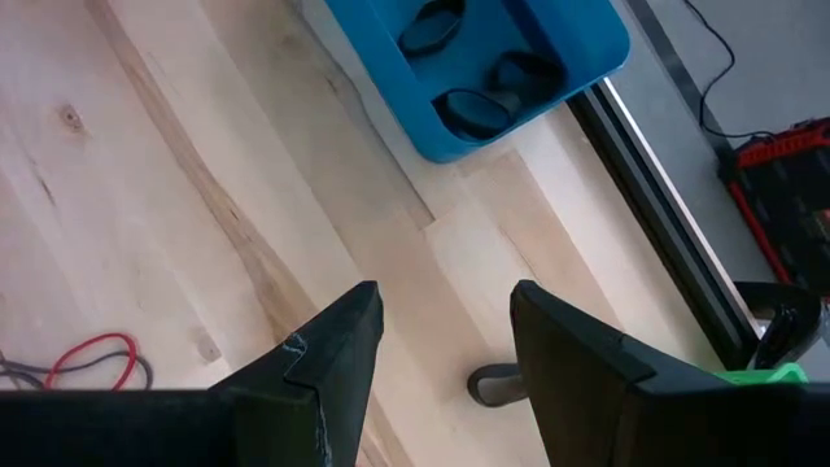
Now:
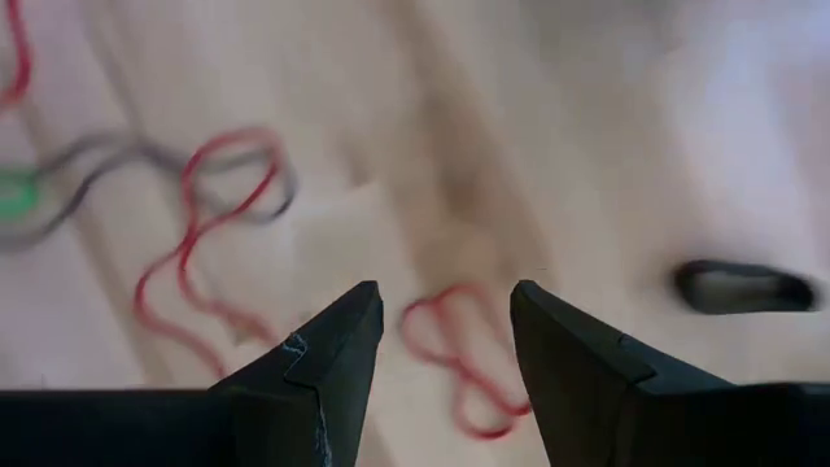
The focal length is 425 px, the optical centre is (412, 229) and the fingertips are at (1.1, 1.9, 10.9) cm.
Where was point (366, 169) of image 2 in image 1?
[215, 348]
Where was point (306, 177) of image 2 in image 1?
[163, 363]
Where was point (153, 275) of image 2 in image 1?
out of view
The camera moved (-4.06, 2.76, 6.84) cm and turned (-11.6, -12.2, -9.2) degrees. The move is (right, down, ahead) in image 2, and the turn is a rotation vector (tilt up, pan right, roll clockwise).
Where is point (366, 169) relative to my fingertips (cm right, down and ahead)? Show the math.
In image 1: (215, 348)
Lens distortion: small
With the camera's turn undone = (215, 348) rotated by (11.6, 12.2, 9.2) degrees = (312, 231)
Disparity in y = 231 - 169 = 62 px
Pixels from centre = 231 - 229 = 2 px
Depth = (focal length × move down - pixels from centre × move ahead) / disparity = (425 × 2.76 - 2 × 6.84) / 62 = (1173 - 13.68) / 62 = 1159.32 / 62 = 18.7 cm
Right of the camera = (x - centre x) × depth / focal length = (366 - 412) × 18.7 / 425 = -2.0 cm
Down from the camera = (y - centre y) × depth / focal length = (169 - 229) × 18.7 / 425 = -2.6 cm
From the fingertips = (right, down, depth) - fingertips = (-2.0, -2.6, 18.7) - (1.1, 1.9, 10.9) = (-3.1, -4.5, 7.8) cm
Between the fingers? no
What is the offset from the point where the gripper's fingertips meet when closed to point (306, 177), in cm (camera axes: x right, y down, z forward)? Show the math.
In image 1: (163, 363)
Lens distortion: small
With the camera's turn undone = (163, 363) rotated by (11.6, 12.2, 9.2) degrees = (269, 236)
Disparity in y = 236 - 177 = 59 px
Pixels from centre = 236 - 229 = 7 px
Depth = (focal length × move down - pixels from centre × move ahead) / disparity = (425 × 2.76 - 7 × 6.84) / 59 = (1173 - 47.88) / 59 = 1125.12 / 59 = 19.1 cm
Right of the camera = (x - centre x) × depth / focal length = (306 - 412) × 19.1 / 425 = -4.8 cm
Down from the camera = (y - centre y) × depth / focal length = (177 - 229) × 19.1 / 425 = -2.3 cm
From the fingertips = (right, down, depth) - fingertips = (-4.8, -2.3, 19.1) - (1.1, 1.9, 10.9) = (-5.9, -4.2, 8.2) cm
Between the fingers? no
